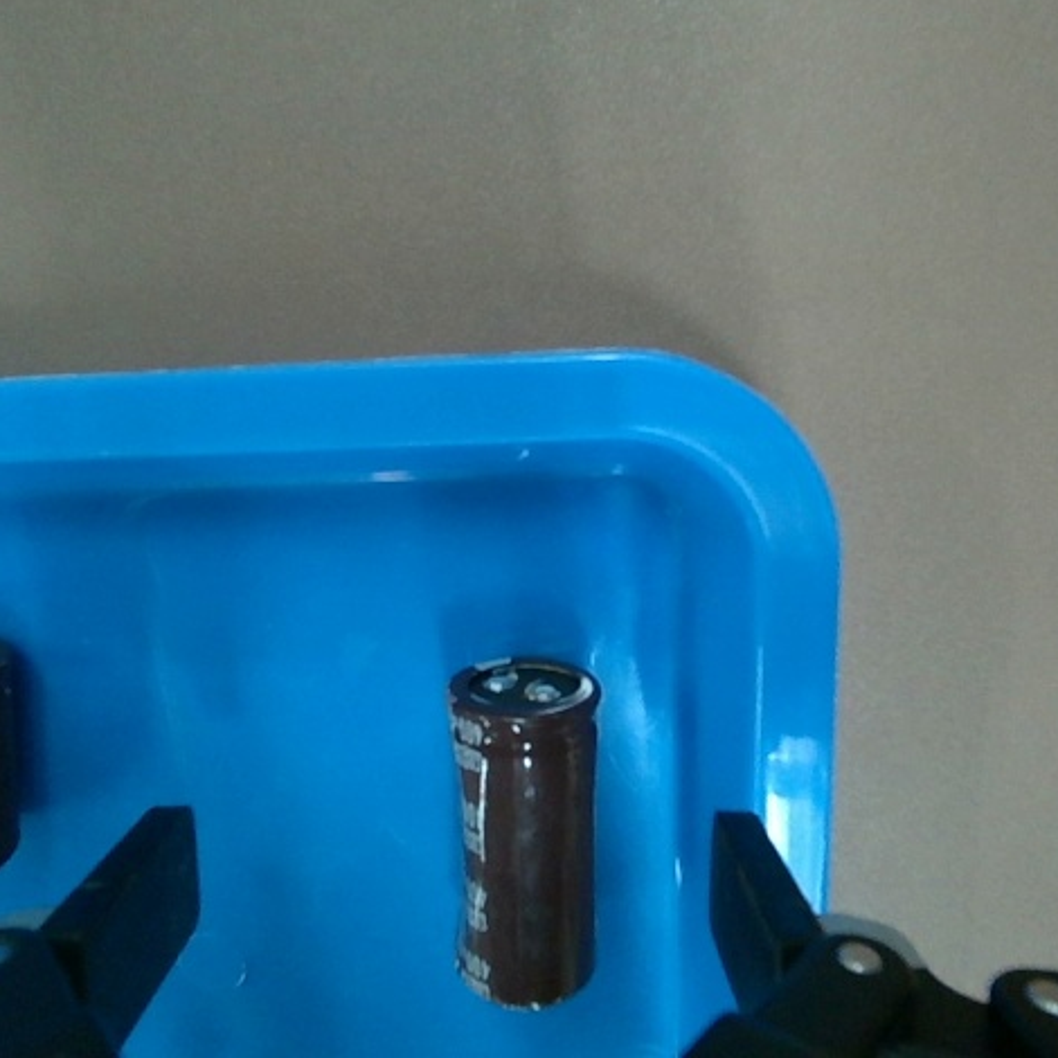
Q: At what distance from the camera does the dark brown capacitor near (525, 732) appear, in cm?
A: 15.4 cm
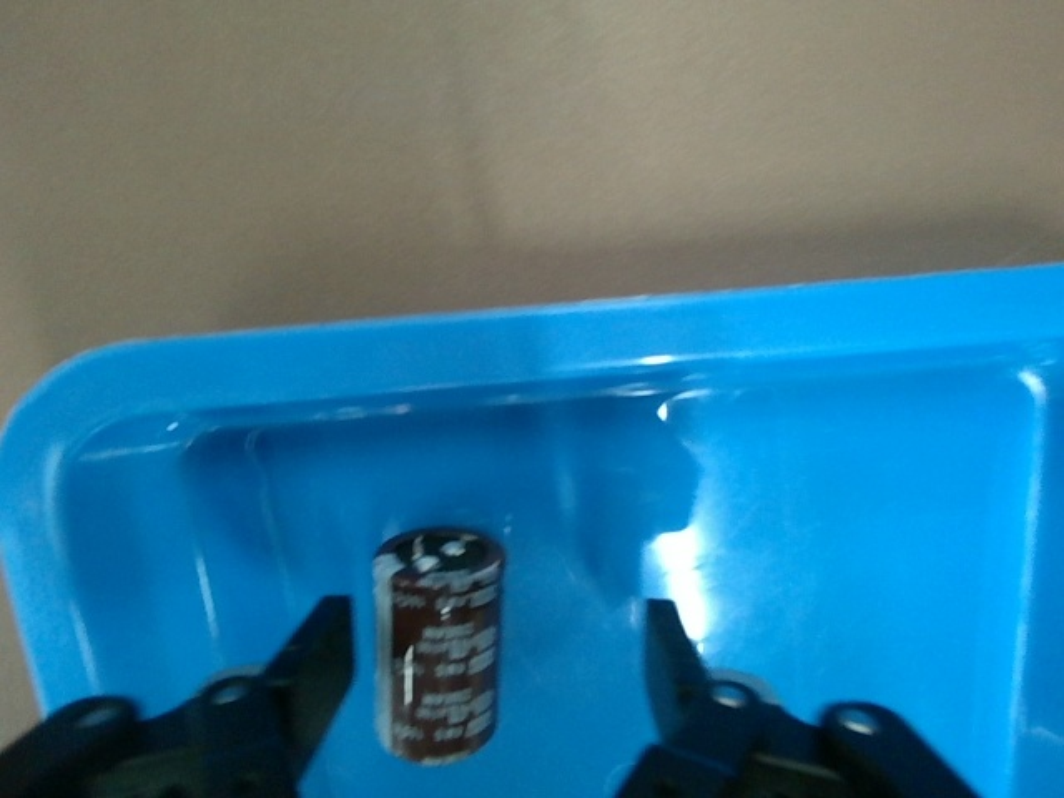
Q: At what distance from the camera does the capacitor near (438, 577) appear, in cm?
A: 13.8 cm
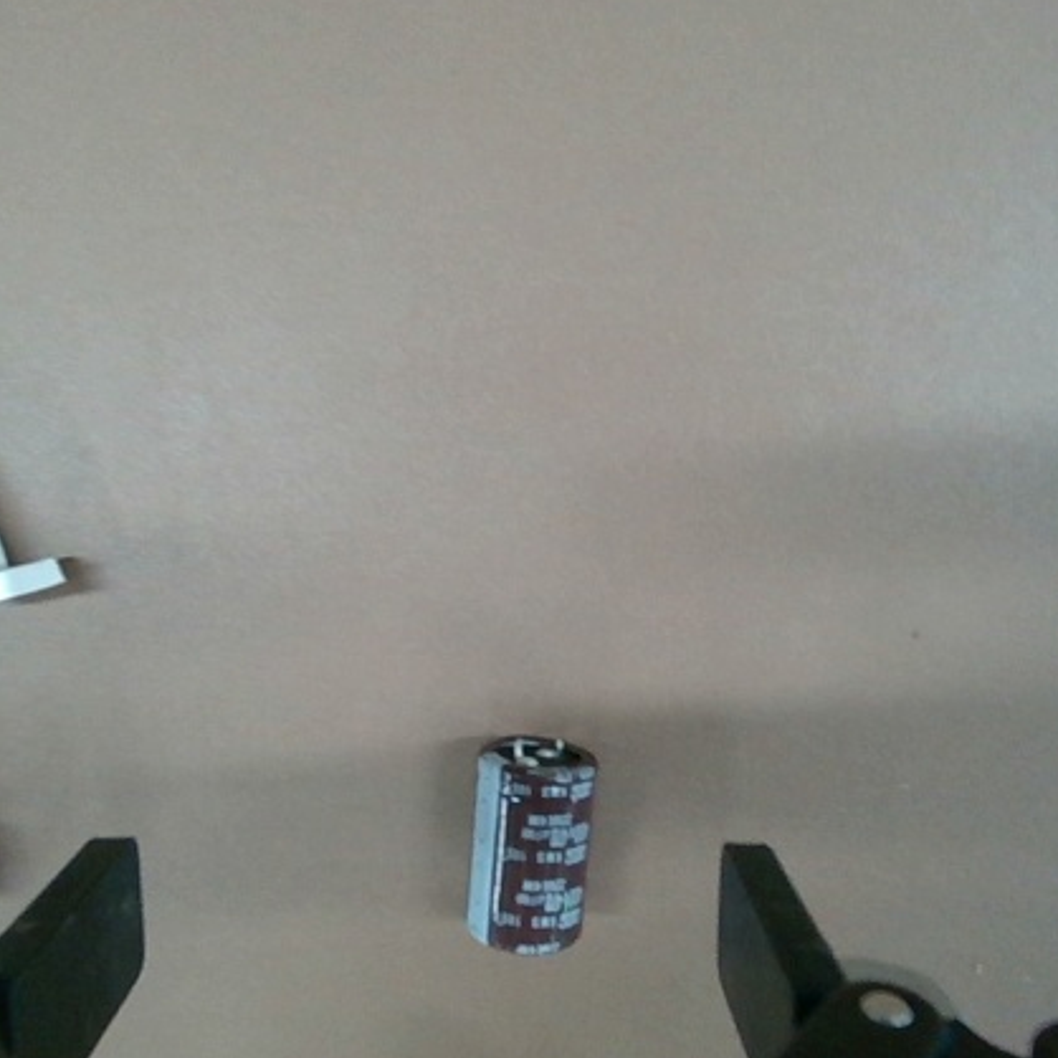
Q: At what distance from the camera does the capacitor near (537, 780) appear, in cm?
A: 23.3 cm
